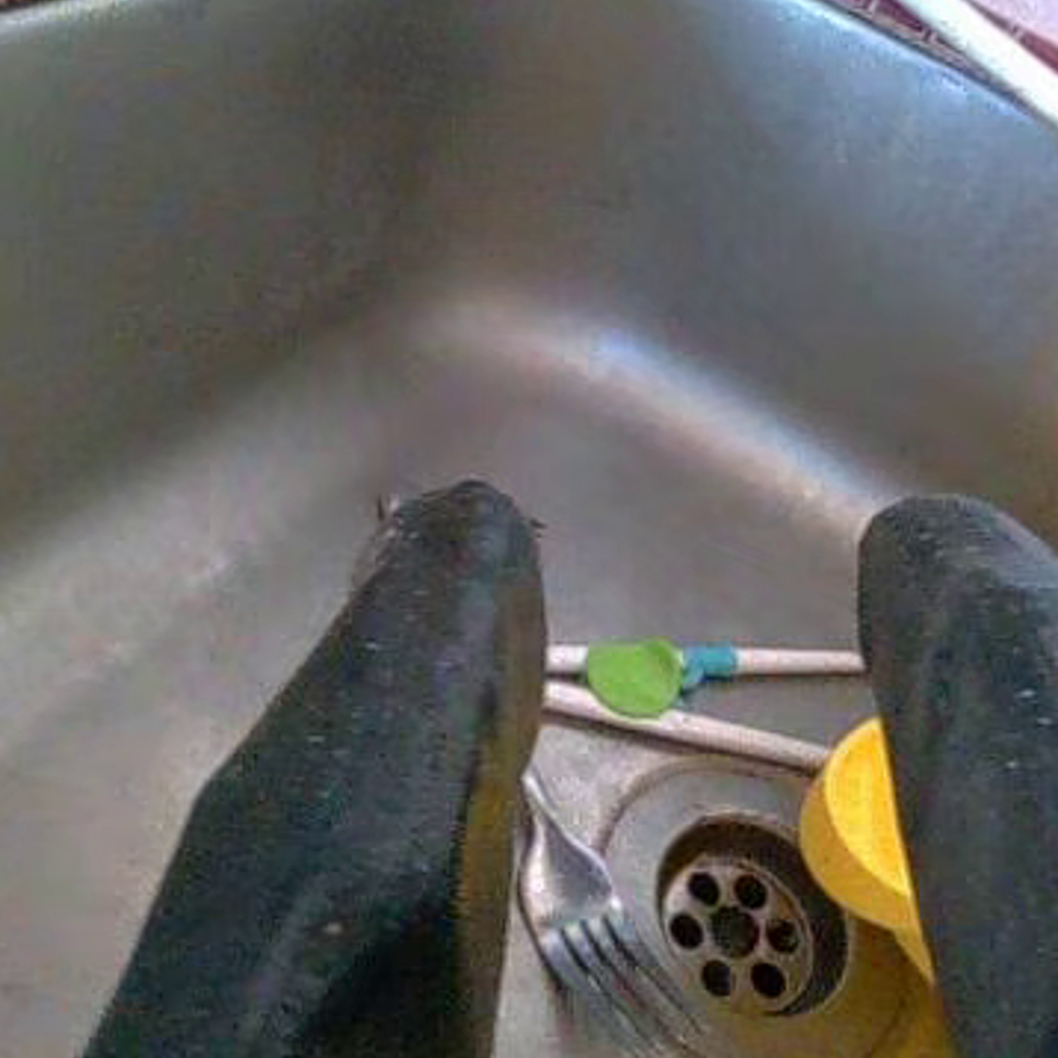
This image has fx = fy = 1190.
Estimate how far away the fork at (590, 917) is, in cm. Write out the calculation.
True size ≈ 2.3 cm
Edges: (539, 948), (620, 899)
Apparent size = √((620 − 539)² + (948 − 899)²) = 95 px
Distance = focal length × true size ÷ apparent size = 1190 × 2.3 ÷ 95 = 28.8 cm
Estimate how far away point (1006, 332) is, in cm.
33.0
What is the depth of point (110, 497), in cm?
29.6
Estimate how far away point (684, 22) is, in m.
0.325
